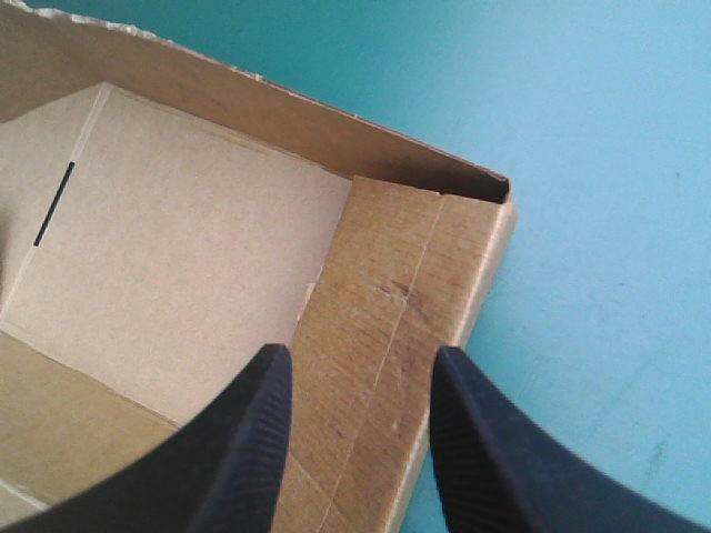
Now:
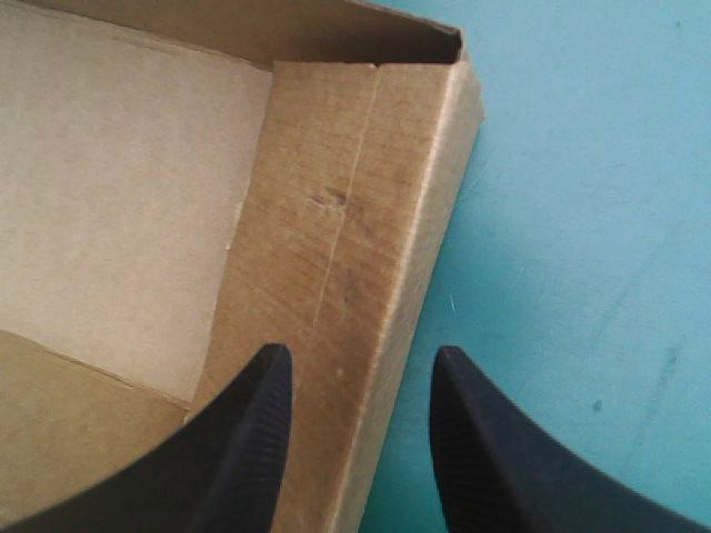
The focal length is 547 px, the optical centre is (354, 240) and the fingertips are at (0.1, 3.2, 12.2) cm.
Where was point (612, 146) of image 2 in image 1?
[617, 267]
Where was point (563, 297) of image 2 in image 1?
[569, 390]
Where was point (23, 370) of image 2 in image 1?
[96, 407]
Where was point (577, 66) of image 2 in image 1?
[591, 198]
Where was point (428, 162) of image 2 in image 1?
[478, 273]
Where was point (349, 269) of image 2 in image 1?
[408, 346]
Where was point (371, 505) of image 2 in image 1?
out of view
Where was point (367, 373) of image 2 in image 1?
[418, 428]
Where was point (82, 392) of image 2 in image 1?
[145, 432]
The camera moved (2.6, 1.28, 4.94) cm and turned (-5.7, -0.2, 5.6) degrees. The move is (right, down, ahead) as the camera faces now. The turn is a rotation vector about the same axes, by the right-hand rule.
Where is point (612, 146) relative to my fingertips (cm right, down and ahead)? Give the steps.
Same point in image 1: (617, 267)
Lens distortion: small
With the camera's turn undone = (617, 267) rotated by (5.7, 0.2, -5.6) degrees = (619, 187)
Parallax in y = 187 - 146 = 41 px
Pixels from centre = 187 - 240 = -53 px
Depth = (focal length × move down - pixels from centre × move ahead) / parallax = (547 × 1.28 - (-53) × 4.94) / 41 = (700.16 - (-261.82)) / 41 = 961.98 / 41 = 23.5 cm
Right of the camera = (x - centre x) × depth / focal length = (612 - 354) × 23.5 / 547 = 11.1 cm
Down from the camera = (y - centre y) × depth / focal length = (146 - 240) × 23.5 / 547 = -4.0 cm
From the fingertips = (right, down, depth) - fingertips = (11.1, -4.0, 23.5) - (0.1, 3.2, 12.2) = (11.0, -7.2, 11.3) cm
Would the fingertips close on that exact spot? no
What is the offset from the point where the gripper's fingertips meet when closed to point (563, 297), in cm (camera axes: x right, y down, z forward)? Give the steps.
Same point in image 1: (569, 390)
Lens distortion: small, but the parallax is too slight for a reliable depth
Estimated depth ≈ 24.4 cm
Right of the camera = (x - centre x) × depth / focal length = (563 - 354) × 24.4 / 547 = 9.3 cm
Down from the camera = (y - centre y) × depth / focal length = (297 - 240) × 24.4 / 547 = 2.5 cm
From the fingertips = (right, down, depth) - fingertips = (9.3, 2.5, 24.4) - (0.1, 3.2, 12.2) = (9.2, -0.7, 12.2) cm
Would the fingertips close on that exact spot? no
